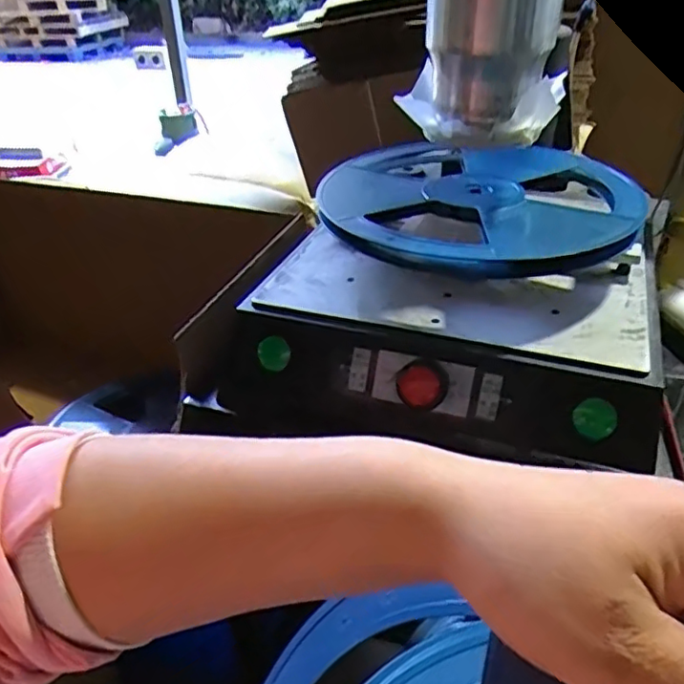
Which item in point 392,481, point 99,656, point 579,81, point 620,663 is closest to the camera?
point 620,663

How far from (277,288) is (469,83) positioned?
0.867 ft

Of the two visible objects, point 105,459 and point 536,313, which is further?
point 536,313

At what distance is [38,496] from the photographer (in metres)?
0.234

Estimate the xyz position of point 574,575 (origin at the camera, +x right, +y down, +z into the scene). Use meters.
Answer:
(0.062, 0.062, 0.165)

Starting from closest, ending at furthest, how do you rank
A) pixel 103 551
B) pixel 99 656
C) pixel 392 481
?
pixel 392 481, pixel 103 551, pixel 99 656

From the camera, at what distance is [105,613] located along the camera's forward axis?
0.765 feet

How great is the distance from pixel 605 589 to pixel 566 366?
0.375m

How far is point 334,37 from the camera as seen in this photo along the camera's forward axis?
130.7 centimetres

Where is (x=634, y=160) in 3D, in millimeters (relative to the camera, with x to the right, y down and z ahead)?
(870, -538, 1837)

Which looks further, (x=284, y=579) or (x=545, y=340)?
(x=545, y=340)

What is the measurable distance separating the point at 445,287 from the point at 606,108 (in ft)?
4.813

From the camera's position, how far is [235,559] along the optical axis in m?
0.225

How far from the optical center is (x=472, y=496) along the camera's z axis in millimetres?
184

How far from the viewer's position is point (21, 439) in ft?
0.861

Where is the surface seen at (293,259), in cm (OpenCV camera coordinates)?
(-5.3, -9.1, 68.1)

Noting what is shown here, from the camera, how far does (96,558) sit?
8.98 inches

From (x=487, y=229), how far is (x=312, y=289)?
0.179m

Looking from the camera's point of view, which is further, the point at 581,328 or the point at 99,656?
the point at 581,328

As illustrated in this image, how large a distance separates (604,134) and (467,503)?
188.9cm

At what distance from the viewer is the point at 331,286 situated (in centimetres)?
63.0

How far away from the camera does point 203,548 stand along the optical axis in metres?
0.225

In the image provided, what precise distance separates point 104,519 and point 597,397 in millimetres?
411
